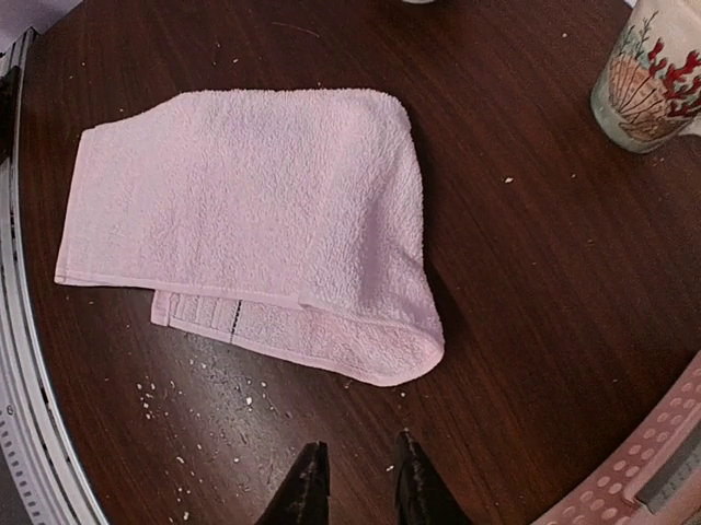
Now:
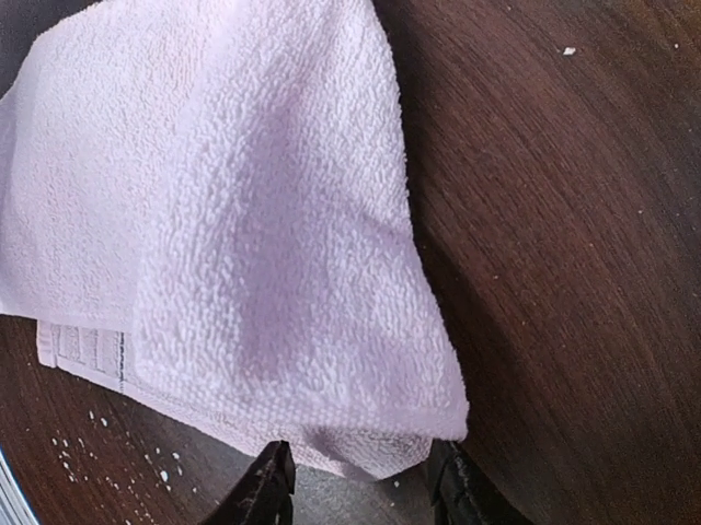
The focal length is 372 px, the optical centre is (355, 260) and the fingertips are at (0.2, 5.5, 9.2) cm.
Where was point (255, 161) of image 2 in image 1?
[367, 222]
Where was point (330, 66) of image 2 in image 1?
[395, 182]
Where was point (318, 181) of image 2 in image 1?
[386, 234]
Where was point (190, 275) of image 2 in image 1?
[342, 261]
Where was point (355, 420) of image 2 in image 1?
[402, 324]
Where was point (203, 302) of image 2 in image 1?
[347, 273]
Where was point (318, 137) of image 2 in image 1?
[388, 215]
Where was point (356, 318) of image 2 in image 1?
[399, 293]
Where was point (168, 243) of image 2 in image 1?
[331, 248]
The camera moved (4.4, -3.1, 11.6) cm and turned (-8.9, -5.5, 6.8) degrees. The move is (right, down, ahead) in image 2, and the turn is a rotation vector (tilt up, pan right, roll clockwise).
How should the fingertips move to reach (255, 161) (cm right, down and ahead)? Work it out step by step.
Same point in image 1: (367, 222)
Lens distortion: small
Without the rotation = (367, 222) rotated by (8.9, 5.5, -6.8) degrees = (396, 158)
Shift in x = 396 - 255 = 141 px
Pixels from centre = 396 - 355 = 41 px
Depth = (focal length * move right - pixels from centre * move ahead) / shift = (372 * 4.4 - 41 * 11.6) / 141 = (1636.8 - 475.6) / 141 = 1161.2 / 141 = 8.2 cm
Right of the camera = (x - centre x) * depth / focal length = (255 - 355) * 8.2 / 372 = -2.2 cm
Down from the camera = (y - centre y) * depth / focal length = (161 - 260) * 8.2 / 372 = -2.2 cm
From the fingertips = (right, down, depth) - fingertips = (-2.2, -2.2, 8.2) - (0.2, 5.5, 9.2) = (-2.4, -7.7, -1.0) cm
Between the fingers? no
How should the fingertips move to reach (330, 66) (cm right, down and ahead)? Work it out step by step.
Same point in image 1: (395, 182)
Lens distortion: large, but it mostly cancels out here
Without the rotation = (395, 182) rotated by (8.9, 5.5, -6.8) degrees = (421, 111)
Shift in x = 421 - 330 = 91 px
Pixels from centre = 421 - 355 = 66 px
Depth = (focal length * move right - pixels from centre * move ahead) / shift = (372 * 4.4 - 66 * 11.6) / 91 = (1636.8 - 765.6) / 91 = 871.2 / 91 = 9.6 cm
Right of the camera: about -0.7 cm
Down from the camera: about -5.5 cm
From the fingertips = (right, down, depth) - fingertips = (-0.7, -5.5, 9.6) - (0.2, 5.5, 9.2) = (-0.9, -11.0, 0.4) cm
Between the fingers? no
